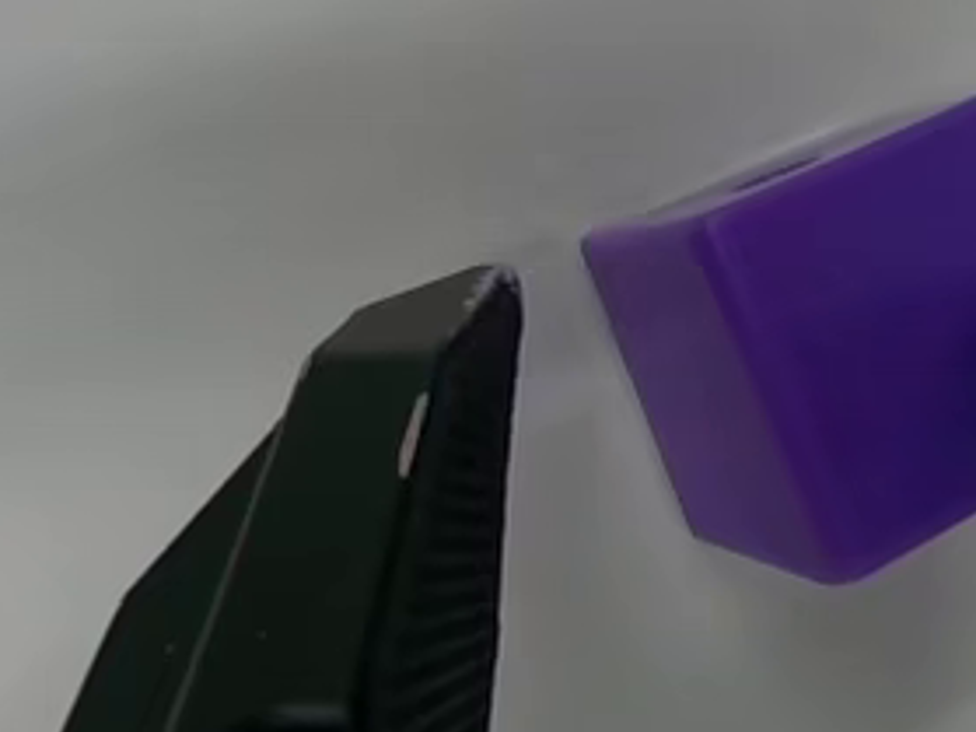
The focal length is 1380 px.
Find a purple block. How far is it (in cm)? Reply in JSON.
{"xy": [855, 323], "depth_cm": 10.0}
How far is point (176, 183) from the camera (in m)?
0.11
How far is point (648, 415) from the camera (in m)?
0.12
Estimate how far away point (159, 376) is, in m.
0.11
